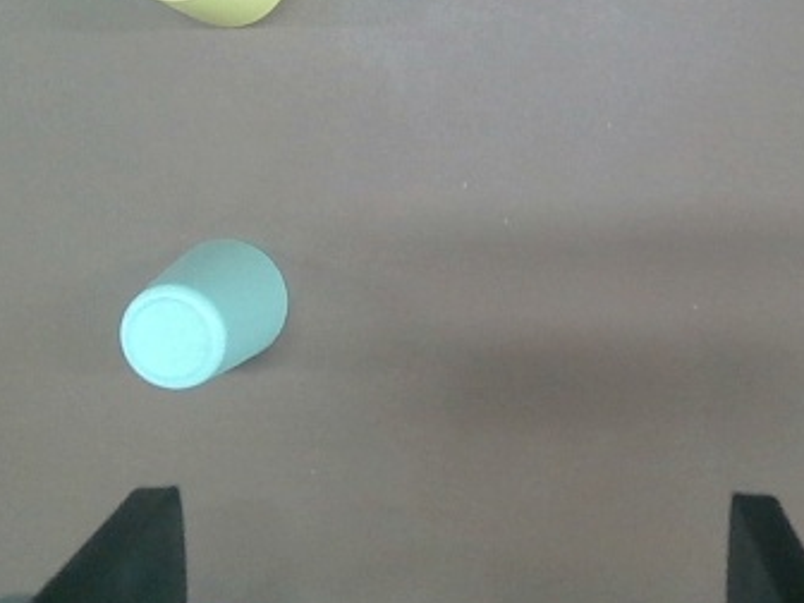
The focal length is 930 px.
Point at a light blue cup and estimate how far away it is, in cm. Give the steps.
Pixel: (216, 307)
Opposite edges: (127, 355), (278, 271)
Apparent size = sqrt((278 - 127)^2 + (355 - 271)^2) = 173 px
True size: about 9.7 cm
Distance from the camera = focal length * true size / apparent size = 930 * 9.7 / 173 = 52.1 cm
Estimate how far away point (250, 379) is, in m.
0.567
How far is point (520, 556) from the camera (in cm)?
57.5
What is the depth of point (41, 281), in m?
0.563
